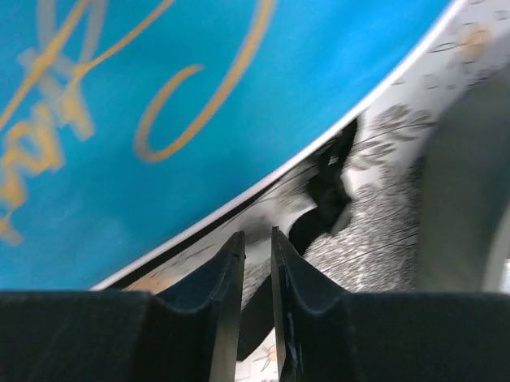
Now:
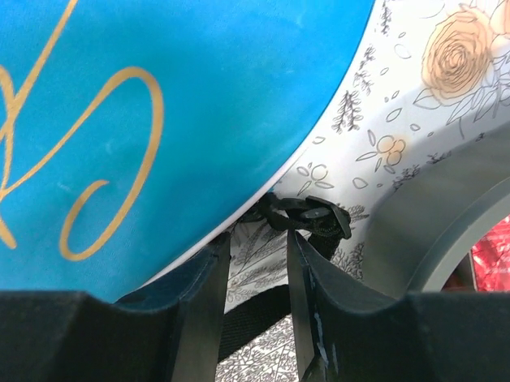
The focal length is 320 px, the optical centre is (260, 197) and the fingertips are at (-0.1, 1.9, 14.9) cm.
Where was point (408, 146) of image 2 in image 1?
[490, 40]
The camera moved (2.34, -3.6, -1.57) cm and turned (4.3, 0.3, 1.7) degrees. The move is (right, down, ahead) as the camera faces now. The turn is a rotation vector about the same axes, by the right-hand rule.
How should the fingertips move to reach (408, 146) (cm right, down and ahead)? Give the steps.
Same point in image 1: (490, 40)
Lens distortion: small
With the camera's turn undone = (490, 40) rotated by (-4.3, -0.3, -1.7) degrees = (476, 63)
Shift in y = 63 − 146 = -83 px
Pixels from centre = 63 − 197 = -134 px
Depth = (focal length × move down − pixels from centre × move ahead) ÷ shift = (320 × (-3.6) − (-134) × (-1.57)) ÷ (-83) = (-1152 − 210.38) ÷ (-83) = -1362.38 ÷ (-83) = 16.4 cm
Right of the camera = (x − centre x) × depth ÷ focal length = (408 − 260) × 16.4 ÷ 320 = 7.6 cm
Down from the camera = (y − centre y) × depth ÷ focal length = (146 − 197) × 16.4 ÷ 320 = -2.6 cm
Offset = (right, down, depth) − fingertips = (7.6, -2.6, 16.4) − (-0.1, 1.9, 14.9) = (7.7, -4.5, 1.5) cm
Between the fingers? no
